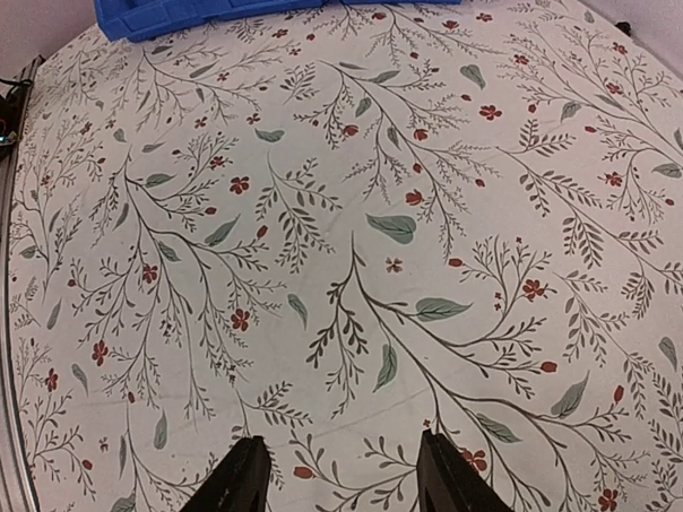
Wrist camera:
### Tell me the distance from the viewpoint to the blue bin at (266, 5).
Somewhere near 0.350 m.

### I'd like the distance from the camera to pixel (5, 313).
0.282 m or so.

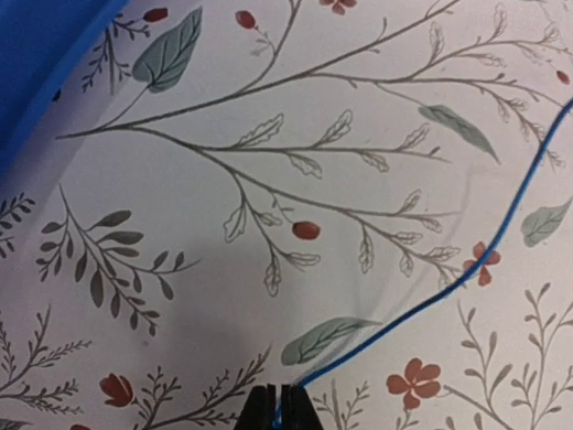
### Tell me the distance from the viewpoint to pixel (395, 262).
Somewhere near 0.113 m.

### I'd like the distance from the camera to pixel (179, 66).
0.110 m or so.

